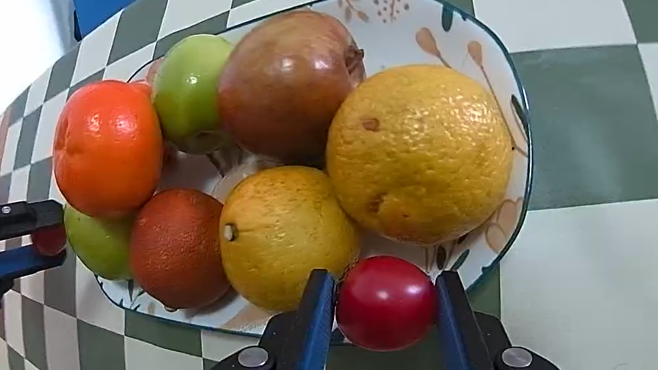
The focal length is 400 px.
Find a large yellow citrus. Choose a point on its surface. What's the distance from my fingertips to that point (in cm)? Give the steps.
Where the fingertips would meet: at (385, 289), depth ~ 12.9 cm
Large yellow citrus: at (419, 142), depth ~ 10.7 cm
Forward = object depth - fingertip depth = 10.7 - 12.9 = -2.2 cm
Right of the fingertips ~ 0.9 cm
Down from the fingertips ~ -4.7 cm
Distance = sqrt(forward**2 + right**2 + down**2) = sqrt((-2.2)**2 + 0.9**2 + (-4.7)**2) = 5.3 cm
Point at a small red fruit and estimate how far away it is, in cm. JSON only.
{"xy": [387, 299], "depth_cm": 11.2}
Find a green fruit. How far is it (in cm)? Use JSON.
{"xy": [190, 69], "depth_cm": 16.3}
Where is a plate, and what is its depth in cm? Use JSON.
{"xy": [398, 26], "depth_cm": 17.5}
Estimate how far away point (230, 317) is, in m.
0.164
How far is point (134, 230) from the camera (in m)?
0.148
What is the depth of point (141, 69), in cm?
22.4
